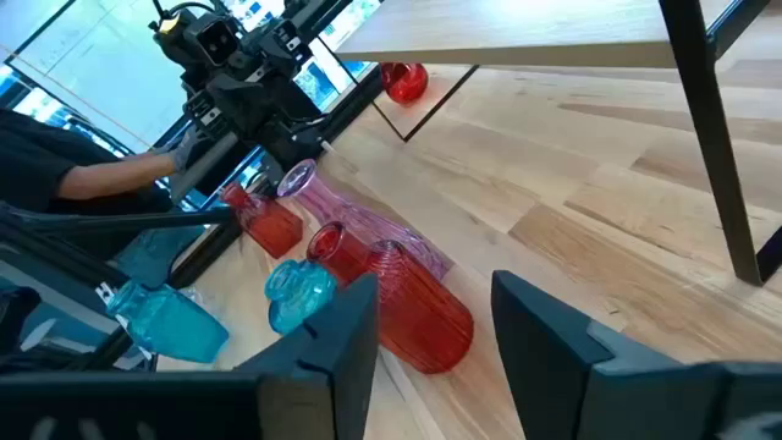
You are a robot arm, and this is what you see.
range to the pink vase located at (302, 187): 0.265 meters
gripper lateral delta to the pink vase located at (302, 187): left: 0.076 meters
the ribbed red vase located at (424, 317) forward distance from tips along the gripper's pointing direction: 0.118 meters
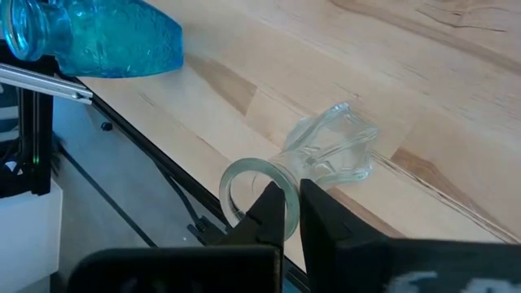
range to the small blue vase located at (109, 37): 0.200 meters
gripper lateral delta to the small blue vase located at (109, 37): left: 0.131 meters
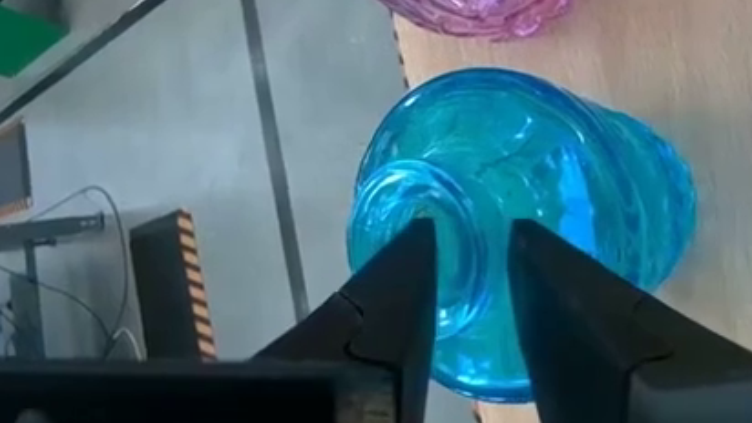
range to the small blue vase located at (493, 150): 0.118 meters
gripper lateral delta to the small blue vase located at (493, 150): right: 0.003 meters
